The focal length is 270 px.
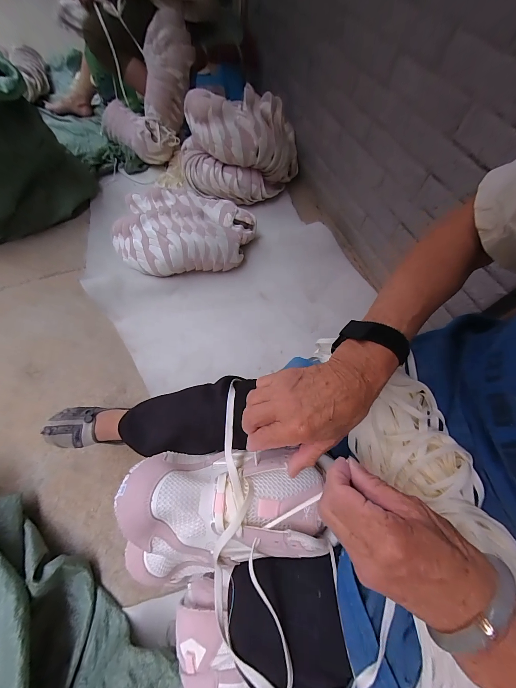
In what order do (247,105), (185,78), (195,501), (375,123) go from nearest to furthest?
(195,501)
(375,123)
(247,105)
(185,78)

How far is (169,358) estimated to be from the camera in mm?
767

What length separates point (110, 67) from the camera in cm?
115.8

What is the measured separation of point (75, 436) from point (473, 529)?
0.648 meters

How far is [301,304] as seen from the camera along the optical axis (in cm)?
87.3

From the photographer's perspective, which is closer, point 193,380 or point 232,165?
point 193,380

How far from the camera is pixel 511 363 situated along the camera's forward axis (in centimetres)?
23.6

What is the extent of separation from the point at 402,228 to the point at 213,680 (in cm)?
96.0

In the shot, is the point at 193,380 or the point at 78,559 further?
the point at 193,380

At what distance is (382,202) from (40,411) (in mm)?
1076

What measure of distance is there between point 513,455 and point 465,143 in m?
0.630

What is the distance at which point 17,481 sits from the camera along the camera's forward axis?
24.86 inches

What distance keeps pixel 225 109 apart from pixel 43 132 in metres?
0.648

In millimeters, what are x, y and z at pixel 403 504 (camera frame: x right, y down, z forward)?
(104, 114, 192)

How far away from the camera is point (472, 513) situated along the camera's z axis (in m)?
0.257

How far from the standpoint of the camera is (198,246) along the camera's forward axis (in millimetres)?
785

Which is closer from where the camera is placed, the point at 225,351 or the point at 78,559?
the point at 78,559

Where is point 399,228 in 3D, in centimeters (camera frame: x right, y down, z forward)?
(39.8, -32.4, 75.5)

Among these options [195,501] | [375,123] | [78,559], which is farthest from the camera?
[375,123]

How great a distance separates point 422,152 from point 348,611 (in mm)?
826

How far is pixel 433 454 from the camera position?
277 millimetres

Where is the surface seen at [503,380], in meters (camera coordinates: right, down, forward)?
(0.219, 0.032, 0.240)

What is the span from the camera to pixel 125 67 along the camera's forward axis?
3.735 ft
